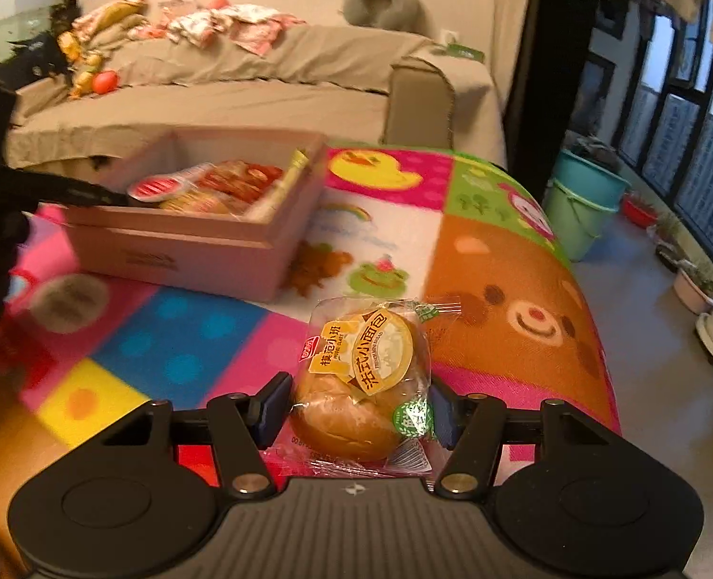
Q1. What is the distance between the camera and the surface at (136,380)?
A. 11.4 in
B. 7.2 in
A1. B

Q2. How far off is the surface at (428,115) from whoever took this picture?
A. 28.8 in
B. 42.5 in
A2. A

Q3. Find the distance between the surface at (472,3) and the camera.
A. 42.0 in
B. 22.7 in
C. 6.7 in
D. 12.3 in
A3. A

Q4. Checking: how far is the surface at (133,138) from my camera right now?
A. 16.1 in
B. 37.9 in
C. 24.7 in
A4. B

